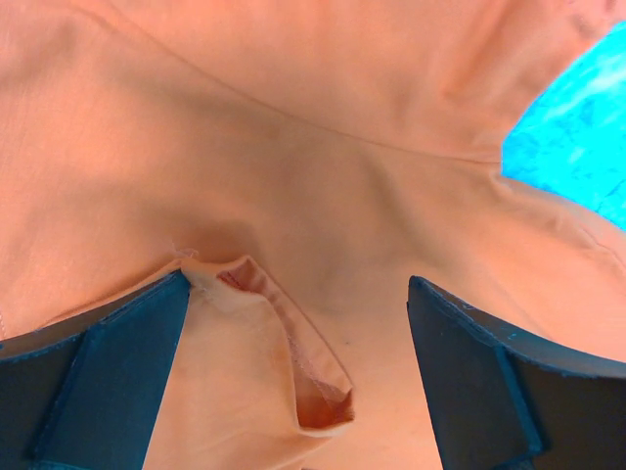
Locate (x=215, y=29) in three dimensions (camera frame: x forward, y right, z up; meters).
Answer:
(0.131, -0.033, 0.072)

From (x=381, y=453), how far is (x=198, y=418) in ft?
0.433

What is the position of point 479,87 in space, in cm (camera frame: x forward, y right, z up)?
(16.1, 7.1, 6.4)

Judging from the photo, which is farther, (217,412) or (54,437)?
(217,412)

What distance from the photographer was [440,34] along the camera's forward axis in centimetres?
14.8

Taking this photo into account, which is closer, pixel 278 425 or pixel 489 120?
pixel 489 120

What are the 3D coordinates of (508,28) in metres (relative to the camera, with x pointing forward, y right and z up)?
(0.153, 0.080, 0.084)

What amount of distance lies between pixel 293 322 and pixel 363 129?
0.326ft

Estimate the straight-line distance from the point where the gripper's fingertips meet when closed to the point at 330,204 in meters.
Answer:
0.041

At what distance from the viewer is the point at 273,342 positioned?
197 millimetres

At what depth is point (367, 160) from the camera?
0.165m

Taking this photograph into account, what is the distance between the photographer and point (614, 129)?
0.611ft

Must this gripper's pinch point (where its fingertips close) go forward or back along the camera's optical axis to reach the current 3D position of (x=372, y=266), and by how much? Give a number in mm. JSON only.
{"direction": "forward", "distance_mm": 41}

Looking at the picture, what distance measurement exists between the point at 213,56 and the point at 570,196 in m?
0.187

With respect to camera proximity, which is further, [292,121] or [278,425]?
[278,425]

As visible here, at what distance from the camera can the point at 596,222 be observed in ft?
0.690

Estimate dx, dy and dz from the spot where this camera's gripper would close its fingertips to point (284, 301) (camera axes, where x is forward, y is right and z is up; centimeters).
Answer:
(3.7, -0.7, -1.3)

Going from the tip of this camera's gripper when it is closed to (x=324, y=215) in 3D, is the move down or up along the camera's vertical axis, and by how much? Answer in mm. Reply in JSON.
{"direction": "up", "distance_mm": 27}

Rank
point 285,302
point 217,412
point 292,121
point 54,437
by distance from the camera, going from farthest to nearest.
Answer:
1. point 217,412
2. point 285,302
3. point 292,121
4. point 54,437

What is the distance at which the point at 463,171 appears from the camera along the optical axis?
17.8 cm

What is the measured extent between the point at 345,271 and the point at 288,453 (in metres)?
0.134

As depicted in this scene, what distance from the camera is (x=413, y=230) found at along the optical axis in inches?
7.32

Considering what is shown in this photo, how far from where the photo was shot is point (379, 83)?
0.498ft

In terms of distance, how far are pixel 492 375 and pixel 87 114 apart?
14.8 centimetres

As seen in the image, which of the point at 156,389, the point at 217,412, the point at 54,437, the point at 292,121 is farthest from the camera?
the point at 217,412

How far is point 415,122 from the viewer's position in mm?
162

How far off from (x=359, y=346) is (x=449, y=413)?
0.109 m
